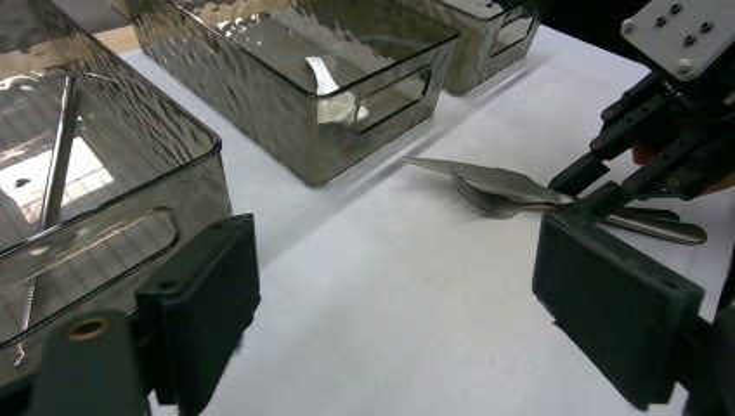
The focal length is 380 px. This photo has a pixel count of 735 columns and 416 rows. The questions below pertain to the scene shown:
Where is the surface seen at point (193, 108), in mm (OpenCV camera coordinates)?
(-147, -84, 315)

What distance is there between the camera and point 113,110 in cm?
28.9

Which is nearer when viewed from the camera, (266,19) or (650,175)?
(650,175)

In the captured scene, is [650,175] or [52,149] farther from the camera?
[52,149]

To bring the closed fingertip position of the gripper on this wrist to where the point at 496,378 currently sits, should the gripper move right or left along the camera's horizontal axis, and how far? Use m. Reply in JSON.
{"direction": "right", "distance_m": 0.058}

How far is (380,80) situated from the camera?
0.242m

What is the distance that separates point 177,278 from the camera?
0.219 feet

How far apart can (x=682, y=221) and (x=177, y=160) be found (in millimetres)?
375

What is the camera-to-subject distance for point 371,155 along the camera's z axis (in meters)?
0.301

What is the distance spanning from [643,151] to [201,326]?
11.62 inches

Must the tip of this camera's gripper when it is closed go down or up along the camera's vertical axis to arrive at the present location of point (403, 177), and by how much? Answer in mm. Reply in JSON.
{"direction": "up", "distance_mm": 31}

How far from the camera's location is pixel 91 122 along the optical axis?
0.942ft

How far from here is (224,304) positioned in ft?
0.254

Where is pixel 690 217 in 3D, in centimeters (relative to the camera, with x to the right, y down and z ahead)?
(25.7, 0.7, 29.7)

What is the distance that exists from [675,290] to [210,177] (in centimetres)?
17.7

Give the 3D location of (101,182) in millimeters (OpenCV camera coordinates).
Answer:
(-178, -17, 249)

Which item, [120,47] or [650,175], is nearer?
[650,175]

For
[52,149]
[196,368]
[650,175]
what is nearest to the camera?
[196,368]

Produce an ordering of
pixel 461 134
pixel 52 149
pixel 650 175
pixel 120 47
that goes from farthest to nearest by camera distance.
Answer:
pixel 120 47 → pixel 461 134 → pixel 52 149 → pixel 650 175

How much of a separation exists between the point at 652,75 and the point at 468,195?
138mm

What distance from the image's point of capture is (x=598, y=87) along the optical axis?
0.418 m

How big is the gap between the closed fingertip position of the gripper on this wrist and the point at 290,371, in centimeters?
11.5

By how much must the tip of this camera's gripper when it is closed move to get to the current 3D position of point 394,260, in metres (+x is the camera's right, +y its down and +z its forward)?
(0.007, 0.026, 0.125)

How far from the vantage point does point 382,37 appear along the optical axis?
1.124 ft

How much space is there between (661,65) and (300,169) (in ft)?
0.713

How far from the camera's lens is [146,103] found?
221 mm

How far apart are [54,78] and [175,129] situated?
0.202 meters
